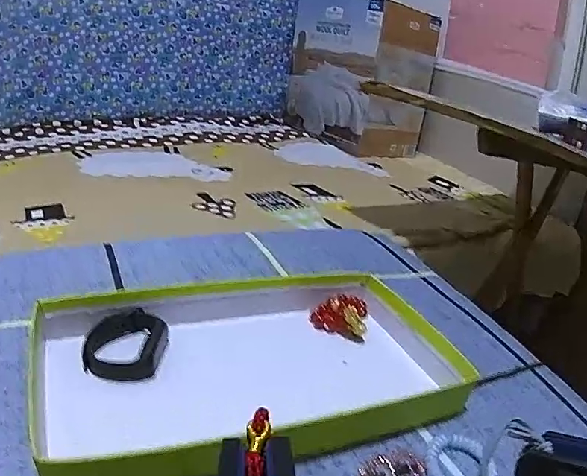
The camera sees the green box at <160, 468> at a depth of 0.19 m.
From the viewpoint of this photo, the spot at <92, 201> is 0.76 m away.
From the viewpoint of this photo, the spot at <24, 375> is 0.26 m away.
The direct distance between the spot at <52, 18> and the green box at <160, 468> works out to 1.36 m.
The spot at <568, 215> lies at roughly 1.19 m from the camera.
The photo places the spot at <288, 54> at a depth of 1.60 m.
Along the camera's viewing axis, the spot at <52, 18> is 1.11 m out.
